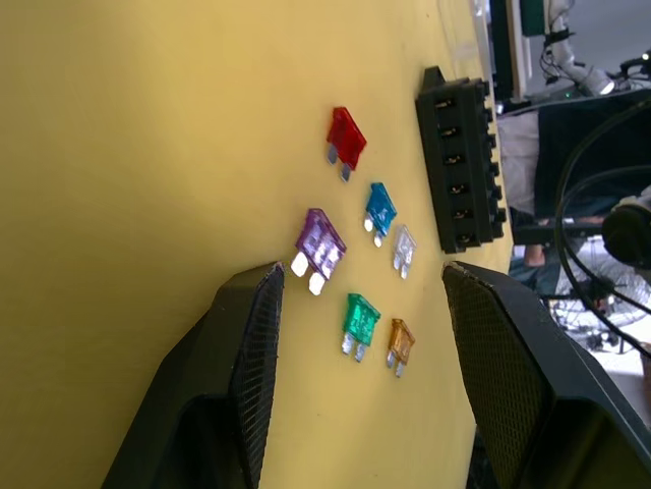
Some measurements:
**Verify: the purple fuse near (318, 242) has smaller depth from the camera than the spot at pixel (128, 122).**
no

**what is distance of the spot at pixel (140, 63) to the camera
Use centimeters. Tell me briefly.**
Around 7.5 centimetres.

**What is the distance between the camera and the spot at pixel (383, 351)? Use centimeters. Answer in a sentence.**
I'd estimate 15.5 centimetres.

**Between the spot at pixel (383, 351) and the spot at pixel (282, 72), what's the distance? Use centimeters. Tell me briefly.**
Best guess: 10.5 centimetres.

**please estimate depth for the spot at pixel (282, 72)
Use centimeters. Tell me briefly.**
Maybe 11.1 centimetres.

